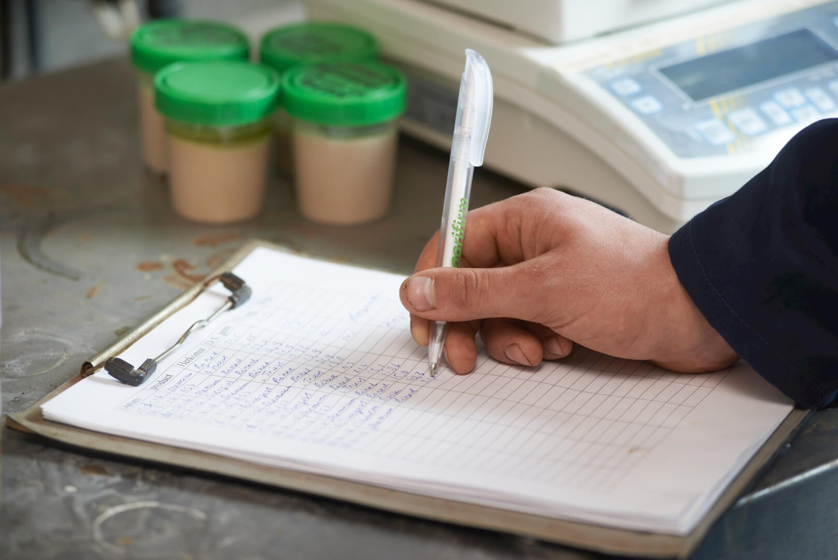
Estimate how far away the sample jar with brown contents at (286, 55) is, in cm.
138.7
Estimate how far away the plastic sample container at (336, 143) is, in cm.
132.2
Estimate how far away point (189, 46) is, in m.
1.374
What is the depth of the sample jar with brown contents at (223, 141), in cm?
131.3
